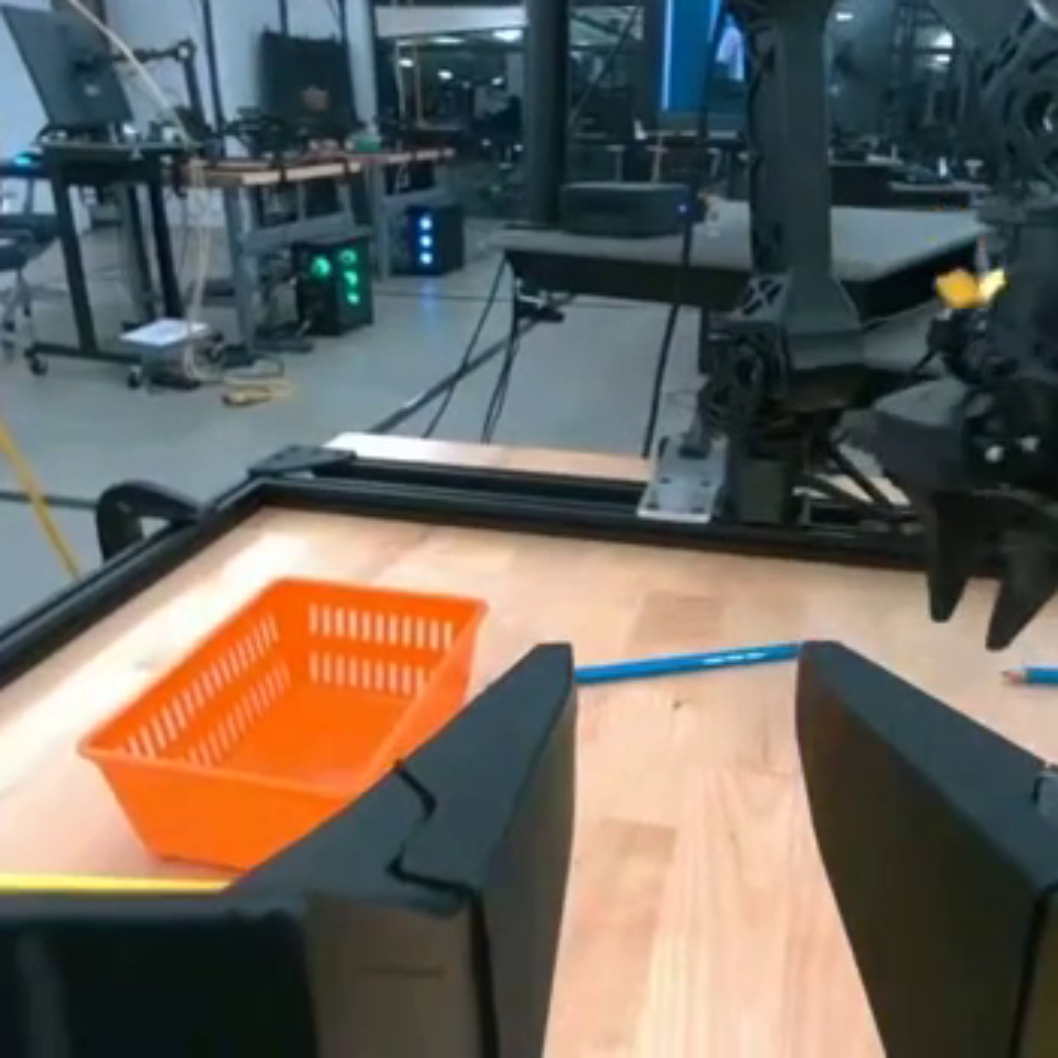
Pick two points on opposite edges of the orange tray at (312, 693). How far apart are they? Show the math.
Actual span: about 16.1 cm
Edges: (137, 834), (431, 596)
Span in pixels = sqrt((431 - 137)^2 + (834 - 596)^2) = 378 px
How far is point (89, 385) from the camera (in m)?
4.045
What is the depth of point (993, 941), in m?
0.065
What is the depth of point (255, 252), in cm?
453.4
